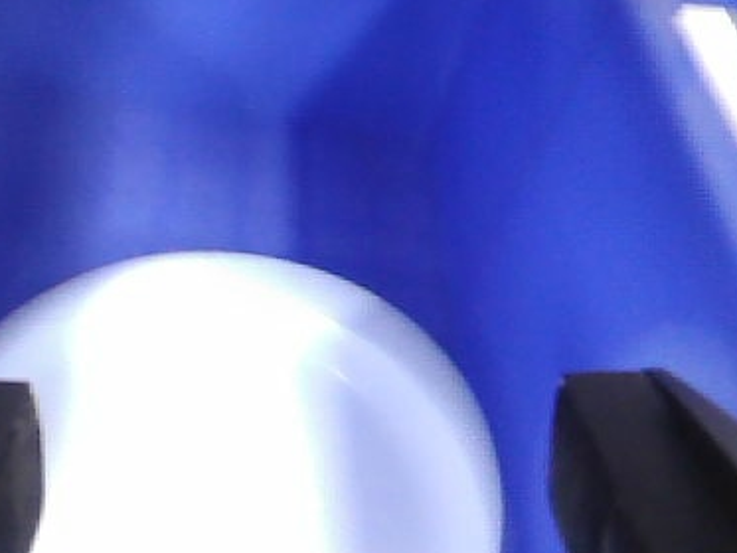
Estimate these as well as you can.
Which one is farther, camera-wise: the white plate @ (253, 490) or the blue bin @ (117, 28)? blue bin
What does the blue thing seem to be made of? It seems to be made of plastic.
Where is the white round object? in the blue container
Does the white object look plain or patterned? plain, with a glossy shine
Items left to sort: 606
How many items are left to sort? There are 606 items left to sort.
